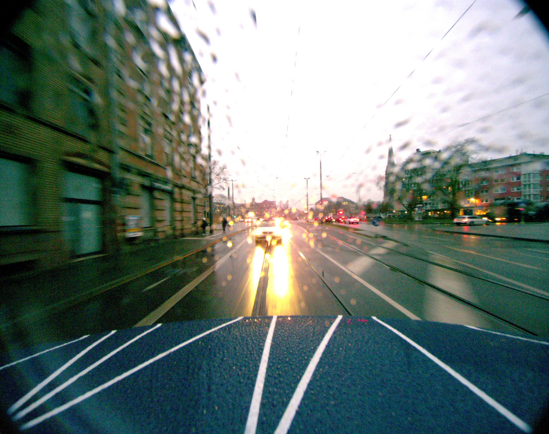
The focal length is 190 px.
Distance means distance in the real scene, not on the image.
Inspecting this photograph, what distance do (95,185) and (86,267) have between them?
136 inches

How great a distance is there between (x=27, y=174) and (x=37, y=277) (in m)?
2.99

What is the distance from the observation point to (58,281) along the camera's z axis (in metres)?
5.24

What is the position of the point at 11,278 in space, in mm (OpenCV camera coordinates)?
(-7272, 1628, 5312)

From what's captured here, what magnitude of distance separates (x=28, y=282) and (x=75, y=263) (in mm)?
1999

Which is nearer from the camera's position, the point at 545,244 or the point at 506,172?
the point at 545,244

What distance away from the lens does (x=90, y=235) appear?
7.70 meters

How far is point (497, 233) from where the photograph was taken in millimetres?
15523

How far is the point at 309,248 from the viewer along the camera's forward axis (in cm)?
1006

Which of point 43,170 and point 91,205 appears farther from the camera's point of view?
point 91,205

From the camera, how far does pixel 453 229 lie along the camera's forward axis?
21.1m

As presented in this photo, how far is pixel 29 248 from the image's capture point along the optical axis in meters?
5.55

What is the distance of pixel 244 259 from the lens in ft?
26.0

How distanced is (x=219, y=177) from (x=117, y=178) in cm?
1772

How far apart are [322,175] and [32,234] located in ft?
124

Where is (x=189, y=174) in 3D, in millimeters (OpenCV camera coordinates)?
(-7142, -3689, 15921)

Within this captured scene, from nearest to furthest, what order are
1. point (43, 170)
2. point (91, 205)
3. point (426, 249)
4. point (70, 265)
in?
point (43, 170) < point (70, 265) < point (91, 205) < point (426, 249)

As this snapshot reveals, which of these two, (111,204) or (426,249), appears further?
(426,249)

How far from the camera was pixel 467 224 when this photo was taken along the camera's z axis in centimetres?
2789

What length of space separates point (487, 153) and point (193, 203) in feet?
190

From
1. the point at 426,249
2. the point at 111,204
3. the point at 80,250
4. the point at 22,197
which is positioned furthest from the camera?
the point at 426,249

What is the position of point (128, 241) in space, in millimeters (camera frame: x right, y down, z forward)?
(-6857, 1034, 8957)

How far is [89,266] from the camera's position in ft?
22.2
